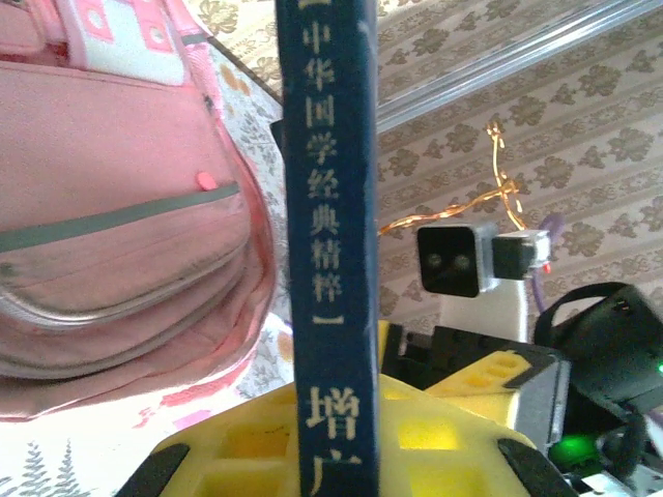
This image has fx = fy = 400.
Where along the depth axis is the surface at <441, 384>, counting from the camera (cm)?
15.5 centimetres.
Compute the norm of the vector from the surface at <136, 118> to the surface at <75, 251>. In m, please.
0.120 metres.
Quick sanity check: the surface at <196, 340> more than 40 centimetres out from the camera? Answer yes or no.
No.
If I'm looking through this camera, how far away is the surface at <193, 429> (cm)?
6.9 centimetres.
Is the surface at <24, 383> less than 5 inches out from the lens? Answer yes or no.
No.
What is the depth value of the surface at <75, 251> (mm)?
211 millimetres.
